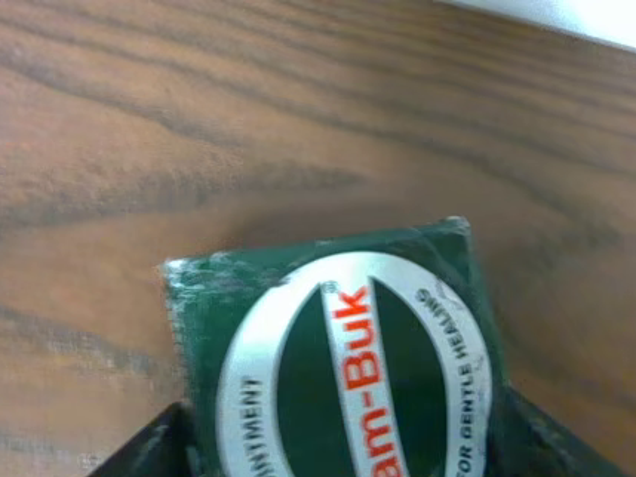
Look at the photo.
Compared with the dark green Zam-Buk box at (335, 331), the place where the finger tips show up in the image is lower.
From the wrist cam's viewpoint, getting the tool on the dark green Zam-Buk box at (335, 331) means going up.
